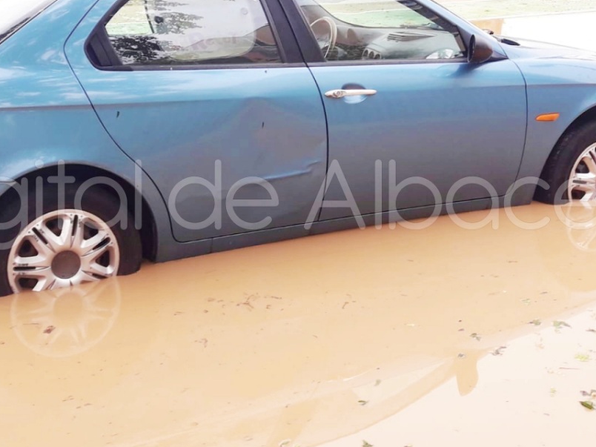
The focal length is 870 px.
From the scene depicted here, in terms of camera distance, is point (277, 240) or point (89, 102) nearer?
point (89, 102)

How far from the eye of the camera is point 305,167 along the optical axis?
14.4 ft

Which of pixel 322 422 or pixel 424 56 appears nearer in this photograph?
pixel 322 422

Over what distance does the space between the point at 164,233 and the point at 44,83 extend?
93 centimetres

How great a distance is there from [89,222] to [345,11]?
1.88m

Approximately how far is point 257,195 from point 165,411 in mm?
1406

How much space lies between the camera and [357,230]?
16.8ft

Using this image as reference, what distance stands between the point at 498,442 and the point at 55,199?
7.08 ft

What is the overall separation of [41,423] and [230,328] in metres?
1.04

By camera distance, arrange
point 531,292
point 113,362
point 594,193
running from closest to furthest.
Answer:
point 113,362, point 531,292, point 594,193

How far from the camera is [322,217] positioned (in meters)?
4.59

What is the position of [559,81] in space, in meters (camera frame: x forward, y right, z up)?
(5.00, 1.48, 0.81)

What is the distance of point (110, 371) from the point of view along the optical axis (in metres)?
3.54

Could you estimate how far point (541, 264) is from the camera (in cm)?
471

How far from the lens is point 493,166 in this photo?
493 centimetres

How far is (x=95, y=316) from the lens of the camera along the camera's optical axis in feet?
13.1

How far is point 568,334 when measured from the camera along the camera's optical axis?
154 inches

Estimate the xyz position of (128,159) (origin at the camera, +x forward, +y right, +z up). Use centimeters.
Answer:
(397, -78, 29)

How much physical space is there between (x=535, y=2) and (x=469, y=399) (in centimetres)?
1247

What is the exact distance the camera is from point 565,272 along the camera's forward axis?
181 inches

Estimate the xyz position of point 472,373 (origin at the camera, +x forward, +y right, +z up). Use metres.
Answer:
(3.57, 0.71, -0.61)

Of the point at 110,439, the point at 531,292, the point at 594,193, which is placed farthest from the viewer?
the point at 594,193
